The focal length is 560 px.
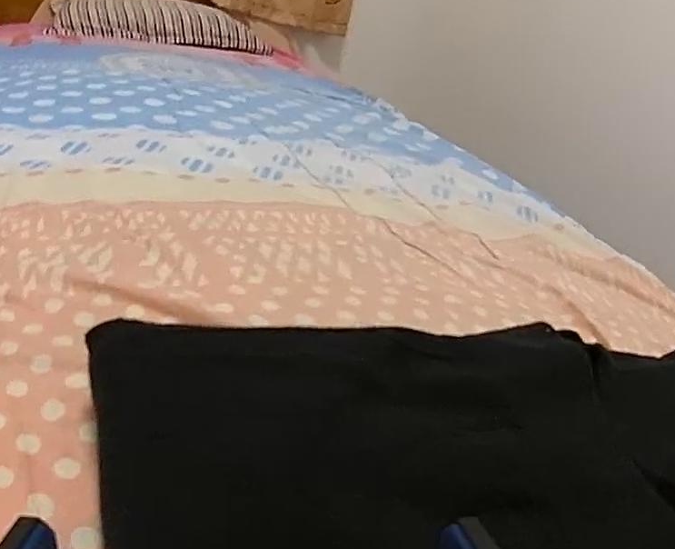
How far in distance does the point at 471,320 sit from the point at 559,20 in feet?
5.239

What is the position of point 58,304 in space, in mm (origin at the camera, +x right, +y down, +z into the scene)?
(-134, 11, 245)

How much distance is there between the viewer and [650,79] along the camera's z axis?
1.318m

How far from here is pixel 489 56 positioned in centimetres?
178.4

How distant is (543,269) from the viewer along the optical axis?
1.690ft

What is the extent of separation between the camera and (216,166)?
0.508 meters

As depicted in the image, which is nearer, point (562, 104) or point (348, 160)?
point (348, 160)

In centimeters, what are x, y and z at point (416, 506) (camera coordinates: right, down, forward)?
(2.7, 7.1, 16.3)

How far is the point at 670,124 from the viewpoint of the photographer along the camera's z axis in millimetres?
1288

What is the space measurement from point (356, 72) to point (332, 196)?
1.711m

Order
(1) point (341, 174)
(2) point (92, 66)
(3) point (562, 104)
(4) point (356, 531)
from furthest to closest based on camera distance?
(3) point (562, 104), (2) point (92, 66), (1) point (341, 174), (4) point (356, 531)

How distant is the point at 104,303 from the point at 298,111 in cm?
65.4

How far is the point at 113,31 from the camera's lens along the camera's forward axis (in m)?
1.293

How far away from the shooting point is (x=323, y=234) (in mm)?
414

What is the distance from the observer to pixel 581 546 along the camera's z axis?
0.167 m

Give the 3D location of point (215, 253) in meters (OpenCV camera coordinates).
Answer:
(-0.073, -0.014, 0.333)

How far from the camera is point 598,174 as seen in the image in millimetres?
1493

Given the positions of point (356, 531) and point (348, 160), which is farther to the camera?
point (348, 160)

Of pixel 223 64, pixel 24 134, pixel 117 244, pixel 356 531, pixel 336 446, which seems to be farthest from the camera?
pixel 223 64

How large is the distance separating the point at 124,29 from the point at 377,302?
1320mm

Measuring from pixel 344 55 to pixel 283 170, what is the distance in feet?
5.349

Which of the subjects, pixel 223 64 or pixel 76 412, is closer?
pixel 76 412

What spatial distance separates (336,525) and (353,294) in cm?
18.7
